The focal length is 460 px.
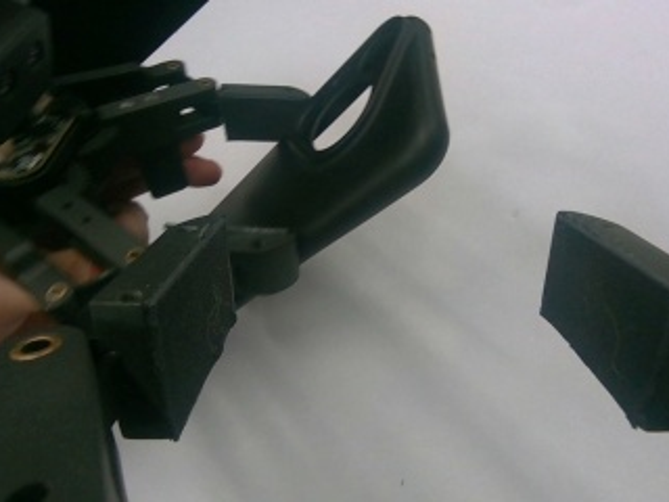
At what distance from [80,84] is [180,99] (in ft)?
0.13

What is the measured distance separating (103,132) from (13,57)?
36 mm

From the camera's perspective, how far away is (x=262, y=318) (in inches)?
10.37

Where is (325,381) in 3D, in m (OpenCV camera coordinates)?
(-0.004, 0.066, 0.229)

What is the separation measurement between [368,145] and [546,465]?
0.465 ft

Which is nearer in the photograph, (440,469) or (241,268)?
(241,268)

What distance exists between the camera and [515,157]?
9.59 inches

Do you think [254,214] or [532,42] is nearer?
[254,214]

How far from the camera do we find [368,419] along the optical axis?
21.1 cm

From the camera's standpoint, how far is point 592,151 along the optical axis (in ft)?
0.74

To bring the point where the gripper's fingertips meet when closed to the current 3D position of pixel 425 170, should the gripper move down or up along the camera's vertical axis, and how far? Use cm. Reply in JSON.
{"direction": "up", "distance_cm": 2.9}

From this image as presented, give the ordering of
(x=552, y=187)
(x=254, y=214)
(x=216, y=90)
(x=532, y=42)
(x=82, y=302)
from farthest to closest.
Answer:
(x=532, y=42) > (x=552, y=187) > (x=216, y=90) > (x=254, y=214) > (x=82, y=302)

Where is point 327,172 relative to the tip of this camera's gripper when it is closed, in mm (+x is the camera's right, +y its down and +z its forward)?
(-17, -33, 41)

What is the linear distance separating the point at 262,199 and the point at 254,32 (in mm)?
293

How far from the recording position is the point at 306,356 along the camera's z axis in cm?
24.0

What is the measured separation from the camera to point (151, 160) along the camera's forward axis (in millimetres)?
202

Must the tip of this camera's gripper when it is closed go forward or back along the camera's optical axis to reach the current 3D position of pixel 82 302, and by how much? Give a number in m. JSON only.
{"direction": "forward", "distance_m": 0.022}

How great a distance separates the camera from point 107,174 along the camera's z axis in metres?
0.19

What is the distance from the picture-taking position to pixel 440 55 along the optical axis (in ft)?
1.00

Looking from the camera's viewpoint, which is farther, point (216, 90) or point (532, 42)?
point (532, 42)

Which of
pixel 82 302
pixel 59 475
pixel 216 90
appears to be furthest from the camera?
pixel 216 90

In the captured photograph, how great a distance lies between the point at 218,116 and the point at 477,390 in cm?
16.6

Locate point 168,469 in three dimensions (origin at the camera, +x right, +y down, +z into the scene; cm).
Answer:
(-8.7, 11.5, 24.3)

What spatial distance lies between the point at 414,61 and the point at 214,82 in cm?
9.9

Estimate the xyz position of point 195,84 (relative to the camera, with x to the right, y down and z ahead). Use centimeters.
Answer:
(-6.0, -7.2, 20.0)

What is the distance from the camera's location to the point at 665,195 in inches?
7.94

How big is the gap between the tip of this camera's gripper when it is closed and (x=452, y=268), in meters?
0.12
